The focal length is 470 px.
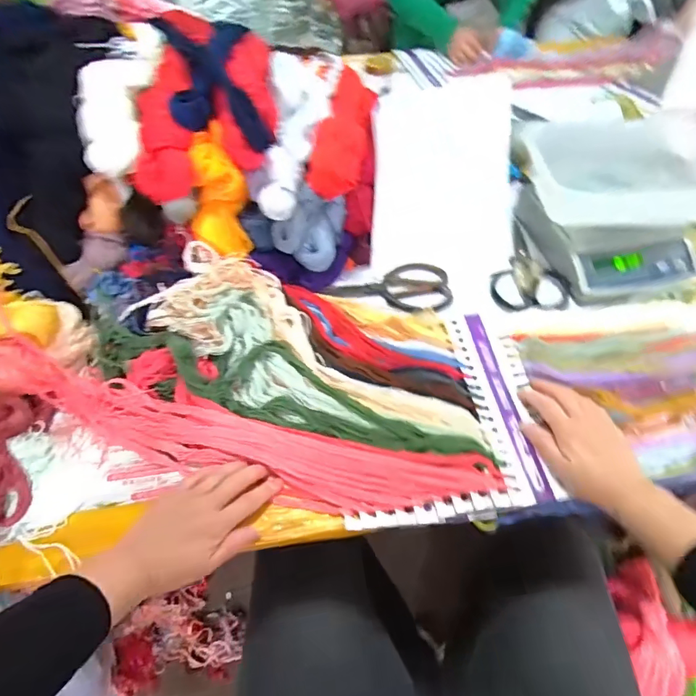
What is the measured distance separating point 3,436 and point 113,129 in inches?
15.19

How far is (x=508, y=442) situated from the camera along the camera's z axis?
0.514 meters

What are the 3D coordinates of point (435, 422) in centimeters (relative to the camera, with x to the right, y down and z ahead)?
(9.7, 8.2, 51.4)

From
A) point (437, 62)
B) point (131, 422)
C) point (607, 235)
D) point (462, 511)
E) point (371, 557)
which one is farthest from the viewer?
point (437, 62)

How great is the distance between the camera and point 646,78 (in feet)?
3.664

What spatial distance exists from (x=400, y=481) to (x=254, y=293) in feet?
1.001

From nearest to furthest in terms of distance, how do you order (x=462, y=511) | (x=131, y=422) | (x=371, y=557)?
(x=462, y=511) < (x=131, y=422) < (x=371, y=557)

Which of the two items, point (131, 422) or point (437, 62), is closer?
point (131, 422)

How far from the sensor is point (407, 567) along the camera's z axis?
1.039 metres

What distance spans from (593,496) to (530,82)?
103.7 centimetres

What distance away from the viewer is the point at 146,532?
430 millimetres

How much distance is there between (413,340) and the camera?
1.902 ft

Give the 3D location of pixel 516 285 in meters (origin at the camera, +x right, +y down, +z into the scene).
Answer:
(0.252, -0.093, 0.702)

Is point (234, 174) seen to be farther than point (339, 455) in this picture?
Yes

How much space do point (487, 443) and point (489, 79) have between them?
0.998 m

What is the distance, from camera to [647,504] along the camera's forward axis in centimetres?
43.9

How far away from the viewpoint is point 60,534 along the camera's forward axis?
0.484 metres

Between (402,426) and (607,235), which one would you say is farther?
(607,235)

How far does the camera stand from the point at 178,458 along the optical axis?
21.02 inches

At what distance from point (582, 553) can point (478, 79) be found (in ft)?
3.469

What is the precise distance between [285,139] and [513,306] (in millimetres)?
392

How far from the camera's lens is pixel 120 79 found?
59.7cm

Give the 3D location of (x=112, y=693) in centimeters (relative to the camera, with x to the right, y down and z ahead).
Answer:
(-46.5, 68.3, 92.5)
